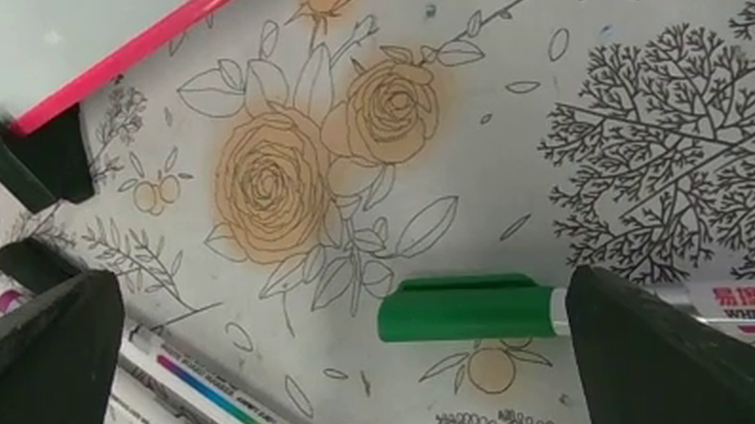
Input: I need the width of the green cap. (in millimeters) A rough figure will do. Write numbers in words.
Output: fourteen millimetres
